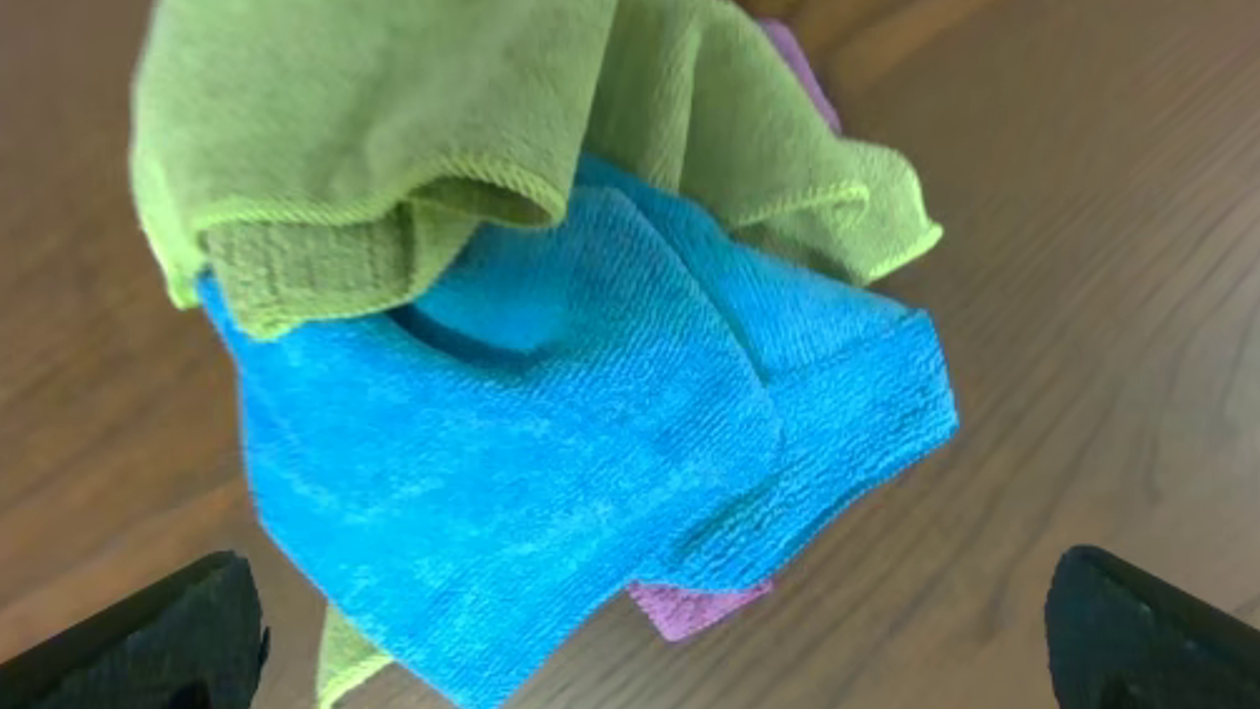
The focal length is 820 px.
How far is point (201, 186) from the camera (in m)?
0.190
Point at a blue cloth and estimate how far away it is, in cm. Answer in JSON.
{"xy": [567, 432], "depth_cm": 19.8}
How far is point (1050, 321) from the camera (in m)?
0.287
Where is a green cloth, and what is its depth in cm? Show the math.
Position in the image: (417, 28)
Edge pixels: (135, 119), (778, 60)
Size in the image = √((778 - 135)² + (119 - 60)²) = 646 px
Physical size ≈ 17.2 cm
Depth = focal length · physical size / size in the image = 820 · 17.2 / 646 = 21.8 cm
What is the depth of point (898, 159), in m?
0.236
